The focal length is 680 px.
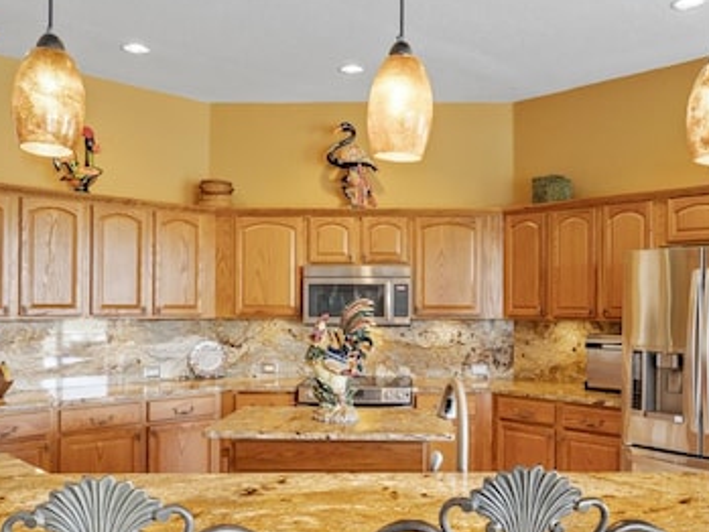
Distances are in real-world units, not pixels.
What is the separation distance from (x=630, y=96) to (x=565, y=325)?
1679 millimetres

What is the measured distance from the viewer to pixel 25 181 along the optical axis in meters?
4.54

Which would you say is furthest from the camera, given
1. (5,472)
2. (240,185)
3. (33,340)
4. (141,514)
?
(240,185)

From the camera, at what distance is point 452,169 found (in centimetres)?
537

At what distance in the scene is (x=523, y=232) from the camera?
4.93 m

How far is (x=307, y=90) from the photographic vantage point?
5145 mm

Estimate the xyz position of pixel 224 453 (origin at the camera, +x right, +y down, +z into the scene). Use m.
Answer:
(-0.54, 0.79, 2.85)

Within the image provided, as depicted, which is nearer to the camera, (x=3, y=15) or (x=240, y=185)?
(x=3, y=15)

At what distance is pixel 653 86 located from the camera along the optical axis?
4500mm

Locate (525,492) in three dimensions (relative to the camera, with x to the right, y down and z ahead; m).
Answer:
(0.25, 0.33, 0.95)

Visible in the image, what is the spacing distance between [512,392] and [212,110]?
3190 mm

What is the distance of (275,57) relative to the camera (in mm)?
4479

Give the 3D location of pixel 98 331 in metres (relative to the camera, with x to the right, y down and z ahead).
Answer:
(-1.81, 0.48, 4.92)

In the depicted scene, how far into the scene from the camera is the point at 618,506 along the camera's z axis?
1368mm

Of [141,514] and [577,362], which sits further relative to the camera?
[577,362]

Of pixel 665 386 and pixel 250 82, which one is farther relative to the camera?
pixel 250 82

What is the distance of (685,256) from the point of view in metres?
3.51

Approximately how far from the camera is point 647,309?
3.70m

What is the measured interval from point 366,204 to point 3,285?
2.52 metres

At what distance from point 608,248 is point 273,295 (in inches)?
95.4

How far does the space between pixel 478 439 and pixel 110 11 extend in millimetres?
3459

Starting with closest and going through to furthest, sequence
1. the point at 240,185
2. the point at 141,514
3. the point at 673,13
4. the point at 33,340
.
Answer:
1. the point at 141,514
2. the point at 673,13
3. the point at 33,340
4. the point at 240,185

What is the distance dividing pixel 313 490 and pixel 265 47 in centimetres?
338
